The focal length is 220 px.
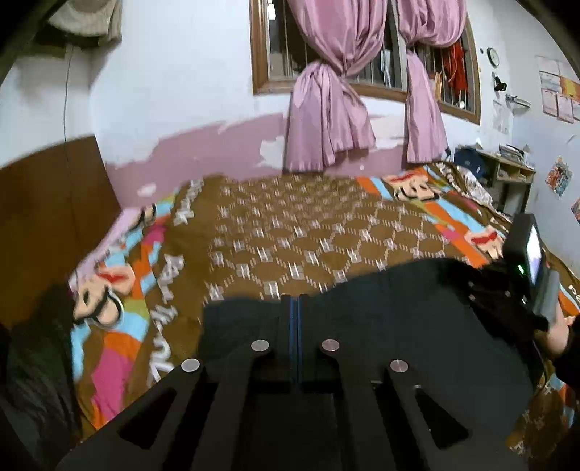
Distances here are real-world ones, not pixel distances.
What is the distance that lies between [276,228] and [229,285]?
0.718 ft

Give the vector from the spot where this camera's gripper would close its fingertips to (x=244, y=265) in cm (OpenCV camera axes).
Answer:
(-9.7, 1.1, 32.2)

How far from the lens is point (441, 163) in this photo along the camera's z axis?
106.2cm

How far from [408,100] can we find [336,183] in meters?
0.789

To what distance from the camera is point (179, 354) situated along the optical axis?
0.295m

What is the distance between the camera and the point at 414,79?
901 millimetres

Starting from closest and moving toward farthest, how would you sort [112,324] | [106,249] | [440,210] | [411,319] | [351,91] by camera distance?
1. [411,319]
2. [112,324]
3. [106,249]
4. [440,210]
5. [351,91]

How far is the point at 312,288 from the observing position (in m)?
0.420

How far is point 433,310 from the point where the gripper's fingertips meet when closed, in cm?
15.0

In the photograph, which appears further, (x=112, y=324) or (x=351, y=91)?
(x=351, y=91)

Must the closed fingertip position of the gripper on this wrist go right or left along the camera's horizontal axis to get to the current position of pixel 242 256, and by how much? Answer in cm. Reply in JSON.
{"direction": "left", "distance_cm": 10.5}

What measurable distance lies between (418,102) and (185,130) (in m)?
1.301

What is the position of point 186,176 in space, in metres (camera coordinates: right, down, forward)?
(-0.537, -0.347, 1.019)

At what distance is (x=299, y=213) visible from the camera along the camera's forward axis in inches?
28.24

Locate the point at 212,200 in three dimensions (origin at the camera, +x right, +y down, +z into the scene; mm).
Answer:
(-275, -151, 742)

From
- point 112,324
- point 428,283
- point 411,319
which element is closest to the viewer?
point 411,319

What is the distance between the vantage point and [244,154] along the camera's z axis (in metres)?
1.035

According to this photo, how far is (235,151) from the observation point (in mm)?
1015

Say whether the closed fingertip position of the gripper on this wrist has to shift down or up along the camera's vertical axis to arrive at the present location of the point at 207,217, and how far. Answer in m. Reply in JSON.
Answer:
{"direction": "up", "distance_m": 0.119}

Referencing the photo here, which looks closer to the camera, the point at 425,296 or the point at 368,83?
the point at 425,296

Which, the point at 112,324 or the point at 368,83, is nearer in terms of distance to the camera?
the point at 112,324

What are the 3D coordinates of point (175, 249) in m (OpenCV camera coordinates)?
(-0.332, 0.017, 0.584)

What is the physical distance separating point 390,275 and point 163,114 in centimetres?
115.5

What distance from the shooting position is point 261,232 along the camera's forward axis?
1.834 ft

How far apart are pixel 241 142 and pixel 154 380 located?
103.3 centimetres

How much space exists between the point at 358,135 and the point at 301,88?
0.373m

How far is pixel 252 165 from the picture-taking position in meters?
1.073
